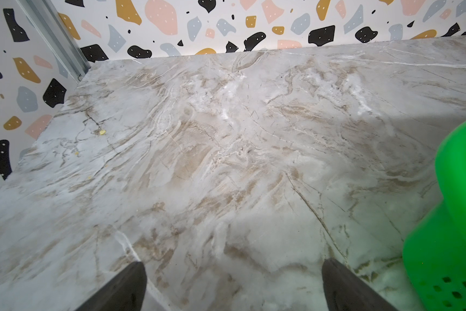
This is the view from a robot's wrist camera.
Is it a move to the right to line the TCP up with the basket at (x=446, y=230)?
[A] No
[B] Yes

B

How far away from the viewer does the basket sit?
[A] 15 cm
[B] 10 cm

B

